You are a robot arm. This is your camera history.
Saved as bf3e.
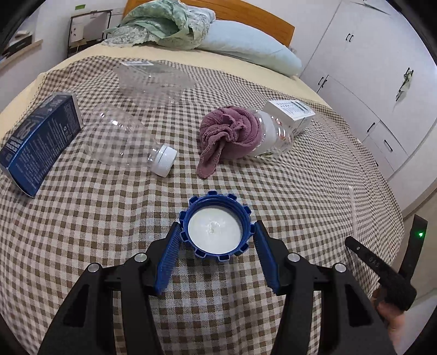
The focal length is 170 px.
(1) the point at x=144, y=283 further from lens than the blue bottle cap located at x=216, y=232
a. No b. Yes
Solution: a
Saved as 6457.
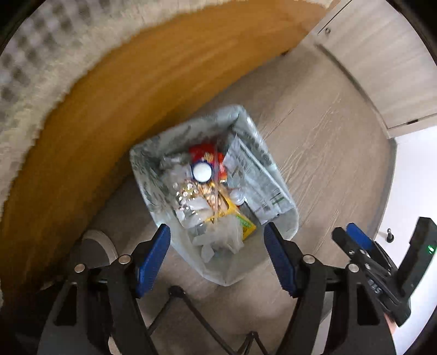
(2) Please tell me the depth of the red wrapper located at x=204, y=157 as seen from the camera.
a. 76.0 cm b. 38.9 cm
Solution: b
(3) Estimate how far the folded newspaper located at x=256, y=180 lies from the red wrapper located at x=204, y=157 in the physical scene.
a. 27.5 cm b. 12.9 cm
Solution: b
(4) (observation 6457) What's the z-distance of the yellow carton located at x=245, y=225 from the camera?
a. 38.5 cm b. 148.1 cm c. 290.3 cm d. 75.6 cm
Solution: a
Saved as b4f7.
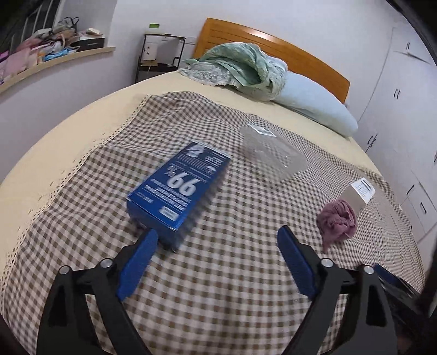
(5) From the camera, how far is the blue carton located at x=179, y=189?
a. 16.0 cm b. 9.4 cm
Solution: a
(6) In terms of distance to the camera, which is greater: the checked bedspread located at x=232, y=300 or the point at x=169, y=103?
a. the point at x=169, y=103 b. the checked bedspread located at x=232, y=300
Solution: a
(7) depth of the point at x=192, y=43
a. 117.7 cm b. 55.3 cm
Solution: a
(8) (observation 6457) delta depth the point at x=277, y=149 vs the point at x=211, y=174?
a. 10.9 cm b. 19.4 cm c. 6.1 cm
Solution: a
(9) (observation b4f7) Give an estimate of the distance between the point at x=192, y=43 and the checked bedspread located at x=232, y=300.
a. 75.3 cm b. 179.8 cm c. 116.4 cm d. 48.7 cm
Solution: b
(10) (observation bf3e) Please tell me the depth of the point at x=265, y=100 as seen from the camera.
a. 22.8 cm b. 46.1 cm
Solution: b
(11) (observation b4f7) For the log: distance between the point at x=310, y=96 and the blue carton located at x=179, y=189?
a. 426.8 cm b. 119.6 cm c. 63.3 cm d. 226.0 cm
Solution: b
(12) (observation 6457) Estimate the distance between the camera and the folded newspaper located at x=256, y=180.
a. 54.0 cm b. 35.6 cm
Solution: b
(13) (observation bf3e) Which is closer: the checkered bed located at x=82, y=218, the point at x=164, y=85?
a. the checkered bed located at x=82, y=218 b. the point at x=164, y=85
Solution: a
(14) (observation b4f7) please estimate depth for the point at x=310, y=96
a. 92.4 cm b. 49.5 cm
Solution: a
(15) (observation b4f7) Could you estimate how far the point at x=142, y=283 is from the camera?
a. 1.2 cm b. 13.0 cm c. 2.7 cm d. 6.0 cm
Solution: b
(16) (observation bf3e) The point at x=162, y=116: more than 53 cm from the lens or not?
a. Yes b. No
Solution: b
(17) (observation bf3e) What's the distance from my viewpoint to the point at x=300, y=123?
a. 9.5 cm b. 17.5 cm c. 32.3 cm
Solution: c
